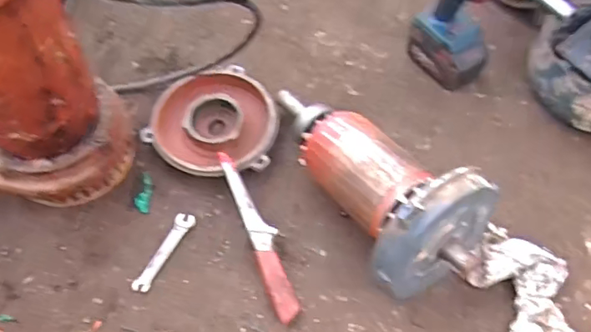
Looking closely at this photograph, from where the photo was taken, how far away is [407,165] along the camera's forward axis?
649mm

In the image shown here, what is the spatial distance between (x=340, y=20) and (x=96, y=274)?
1.884 feet

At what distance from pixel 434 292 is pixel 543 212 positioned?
8.66 inches

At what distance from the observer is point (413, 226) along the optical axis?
573mm

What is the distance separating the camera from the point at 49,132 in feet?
2.006

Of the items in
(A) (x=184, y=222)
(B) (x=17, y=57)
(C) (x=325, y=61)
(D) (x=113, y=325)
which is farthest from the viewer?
(C) (x=325, y=61)

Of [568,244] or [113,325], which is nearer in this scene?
[113,325]

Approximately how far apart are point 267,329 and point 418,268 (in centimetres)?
20.7

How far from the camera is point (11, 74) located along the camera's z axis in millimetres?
524

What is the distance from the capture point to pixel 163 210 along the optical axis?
744mm

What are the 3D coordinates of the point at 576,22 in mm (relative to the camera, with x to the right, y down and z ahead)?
(444, -226, 846)

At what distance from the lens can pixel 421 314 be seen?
68.3 cm

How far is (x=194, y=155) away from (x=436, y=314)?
403mm

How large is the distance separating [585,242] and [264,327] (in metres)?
0.454

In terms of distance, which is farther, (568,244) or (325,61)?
(325,61)

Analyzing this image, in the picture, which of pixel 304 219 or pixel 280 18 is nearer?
pixel 304 219

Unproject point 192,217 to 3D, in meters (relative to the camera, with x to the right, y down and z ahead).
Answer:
(-0.143, 0.071, 0.741)

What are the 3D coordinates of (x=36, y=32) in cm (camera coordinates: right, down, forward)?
(-24.9, -12.9, 51.5)

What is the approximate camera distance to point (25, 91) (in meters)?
0.548

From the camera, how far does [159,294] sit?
0.695 m

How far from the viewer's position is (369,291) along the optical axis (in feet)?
2.302

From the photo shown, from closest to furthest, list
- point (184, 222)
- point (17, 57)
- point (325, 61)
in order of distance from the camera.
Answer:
1. point (17, 57)
2. point (184, 222)
3. point (325, 61)

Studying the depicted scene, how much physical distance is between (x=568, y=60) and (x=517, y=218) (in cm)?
27.0
